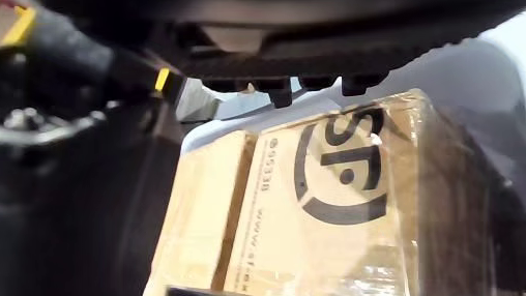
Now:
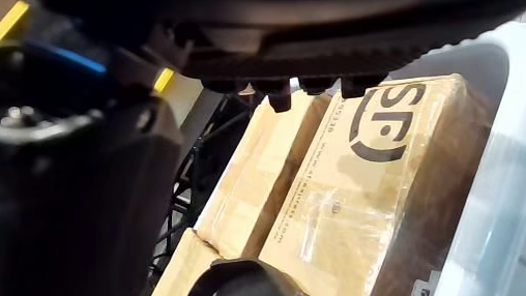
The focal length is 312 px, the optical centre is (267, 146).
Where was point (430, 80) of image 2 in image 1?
[385, 101]
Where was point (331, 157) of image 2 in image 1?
[278, 229]
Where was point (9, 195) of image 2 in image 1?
on the gripper
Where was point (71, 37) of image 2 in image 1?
moved
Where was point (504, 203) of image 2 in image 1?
out of view
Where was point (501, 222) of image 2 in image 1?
out of view
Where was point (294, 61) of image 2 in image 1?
on the gripper
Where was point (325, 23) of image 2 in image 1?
on the gripper
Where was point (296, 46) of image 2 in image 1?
on the gripper
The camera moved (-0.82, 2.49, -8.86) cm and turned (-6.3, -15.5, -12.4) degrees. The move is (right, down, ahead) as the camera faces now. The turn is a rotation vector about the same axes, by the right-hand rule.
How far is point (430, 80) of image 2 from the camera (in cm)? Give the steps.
Same point in image 1: (385, 101)
Lens distortion: small
With the camera's turn undone = (385, 101) rotated by (6.3, 15.5, 12.4) degrees = (512, 97)
Disparity in x = 512 - 430 = 82 px
Pixels from centre = 512 - 267 = 245 px
Depth = (focal length · move right - pixels from centre · move ahead) / disparity = (312 · (-0.82) - 245 · (-8.86)) / 82 = (-255.84 - (-2170.7)) / 82 = 1914.86 / 82 = 23.4 cm
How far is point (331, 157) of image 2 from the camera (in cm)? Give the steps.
Same point in image 1: (278, 229)
Lens distortion: small
With the camera's turn undone = (278, 229) rotated by (6.3, 15.5, 12.4) degrees = (348, 205)
Disparity in y = 205 - 157 = 48 px
Pixels from centre = 205 - 146 = 59 px
Depth = (focal length · move down - pixels from centre · move ahead) / disparity = (312 · 2.49 - 59 · (-8.86)) / 48 = (776.88 - (-522.74)) / 48 = 1299.62 / 48 = 27.1 cm
